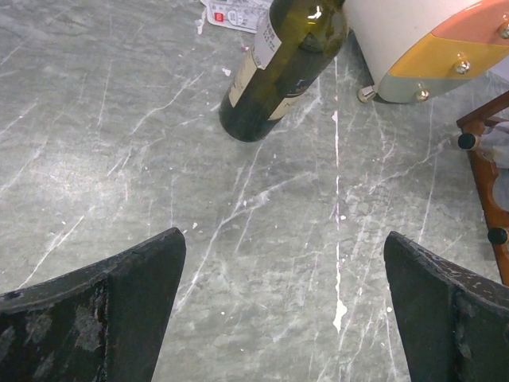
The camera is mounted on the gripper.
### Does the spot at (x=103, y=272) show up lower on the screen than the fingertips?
yes

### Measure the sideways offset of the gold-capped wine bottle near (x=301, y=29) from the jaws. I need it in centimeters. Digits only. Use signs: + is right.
0.8

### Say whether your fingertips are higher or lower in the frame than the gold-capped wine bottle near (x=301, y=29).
lower

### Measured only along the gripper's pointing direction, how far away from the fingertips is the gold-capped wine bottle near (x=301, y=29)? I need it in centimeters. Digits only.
20.7

